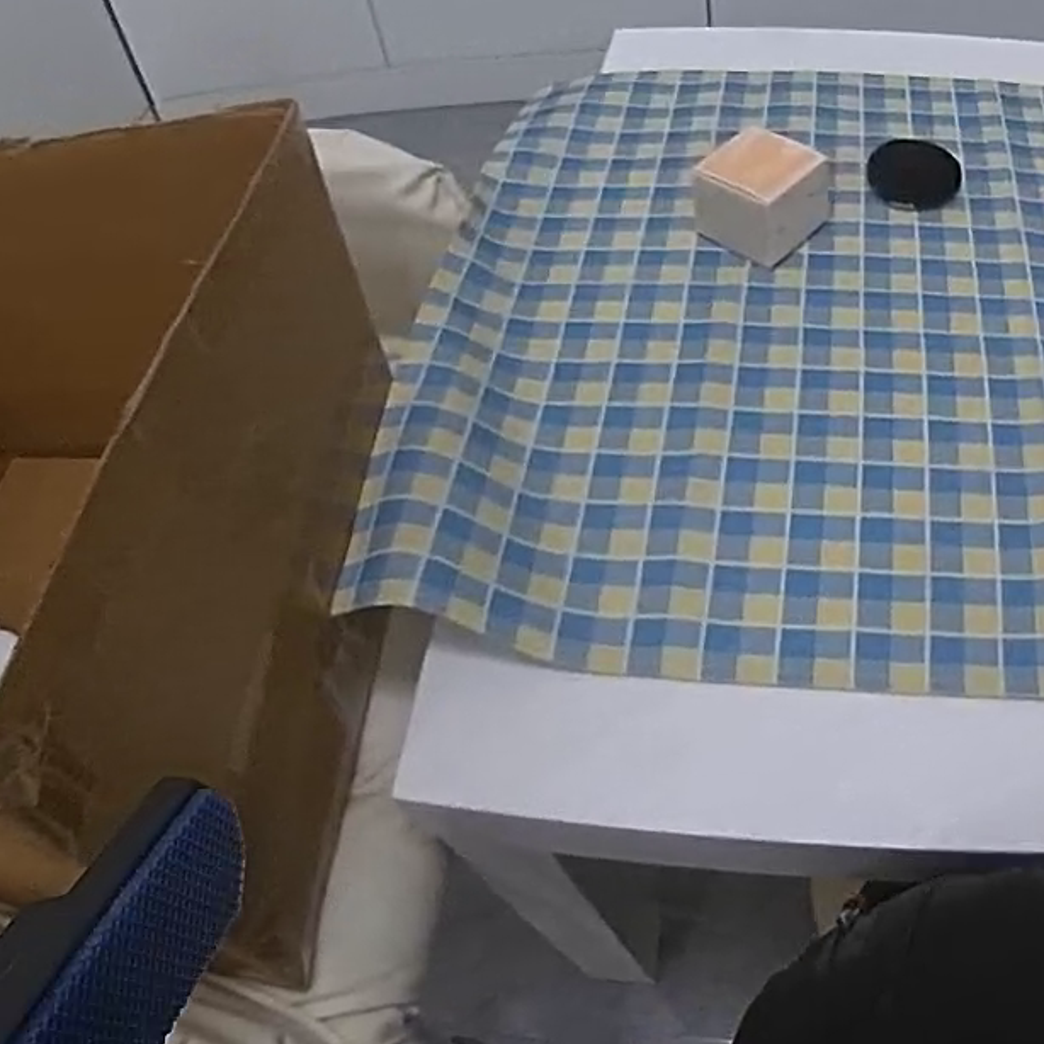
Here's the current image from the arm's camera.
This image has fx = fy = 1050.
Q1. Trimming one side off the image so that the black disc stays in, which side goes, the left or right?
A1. left

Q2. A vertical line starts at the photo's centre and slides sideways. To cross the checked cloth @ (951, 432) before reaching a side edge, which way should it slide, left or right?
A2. right

